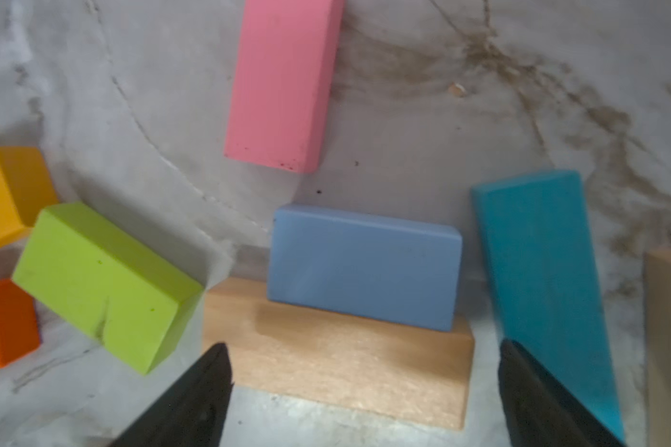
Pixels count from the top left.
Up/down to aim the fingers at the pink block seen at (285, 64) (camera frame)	up
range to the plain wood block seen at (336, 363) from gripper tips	1.5 cm
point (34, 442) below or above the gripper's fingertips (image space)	below
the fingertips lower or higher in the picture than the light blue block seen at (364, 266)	lower
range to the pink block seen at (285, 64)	10.1 cm
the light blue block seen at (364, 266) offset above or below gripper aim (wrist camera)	1.9 cm up
